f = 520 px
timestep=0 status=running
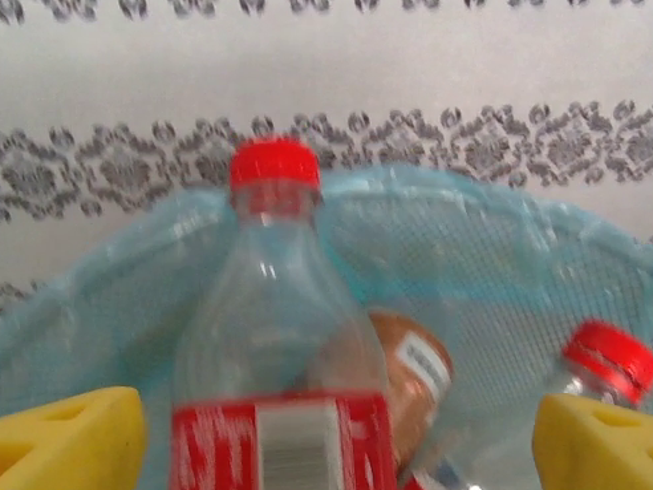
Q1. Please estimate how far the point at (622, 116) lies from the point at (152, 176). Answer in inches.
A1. ~12 in

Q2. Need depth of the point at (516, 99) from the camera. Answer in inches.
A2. ~13 in

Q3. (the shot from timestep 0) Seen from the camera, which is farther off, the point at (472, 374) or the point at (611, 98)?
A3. the point at (611, 98)

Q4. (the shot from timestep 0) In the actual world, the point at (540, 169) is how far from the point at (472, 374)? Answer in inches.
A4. ~7 in

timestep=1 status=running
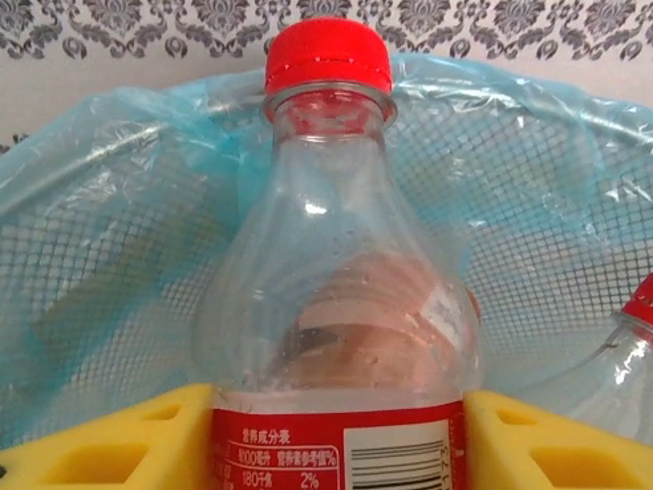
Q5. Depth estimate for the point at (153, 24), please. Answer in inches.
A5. ~12 in

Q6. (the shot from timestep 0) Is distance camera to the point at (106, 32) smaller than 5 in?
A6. no

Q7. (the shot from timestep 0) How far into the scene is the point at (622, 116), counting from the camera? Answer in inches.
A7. ~13 in

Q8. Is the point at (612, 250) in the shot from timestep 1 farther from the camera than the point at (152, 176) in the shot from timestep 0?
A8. no

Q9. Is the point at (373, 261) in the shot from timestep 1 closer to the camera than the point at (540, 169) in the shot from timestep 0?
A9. yes

